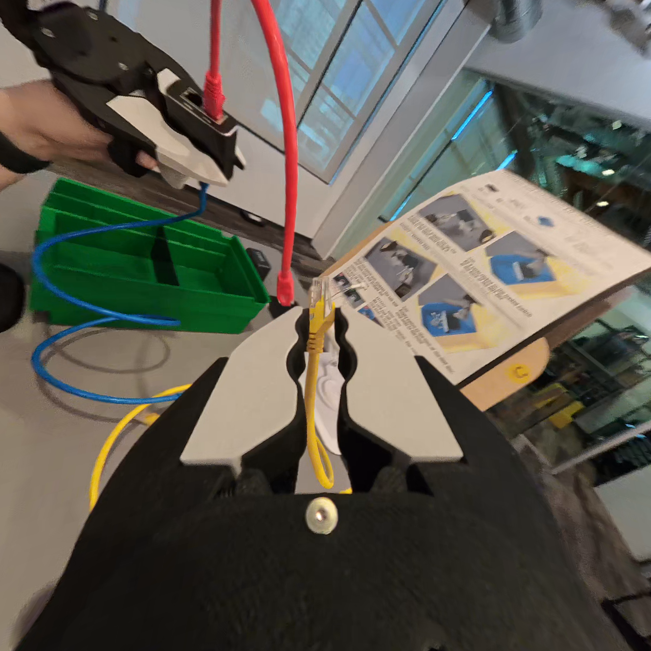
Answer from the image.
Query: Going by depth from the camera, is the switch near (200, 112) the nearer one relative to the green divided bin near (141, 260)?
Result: yep
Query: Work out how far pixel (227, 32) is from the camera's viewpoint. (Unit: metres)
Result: around 2.099 m
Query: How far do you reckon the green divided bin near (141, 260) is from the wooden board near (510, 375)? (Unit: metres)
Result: around 0.629 m
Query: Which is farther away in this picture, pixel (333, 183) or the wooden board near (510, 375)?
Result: pixel (333, 183)
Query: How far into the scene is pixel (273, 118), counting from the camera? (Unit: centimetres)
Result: around 264.5 cm
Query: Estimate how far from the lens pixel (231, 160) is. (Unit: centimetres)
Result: around 24.4 cm
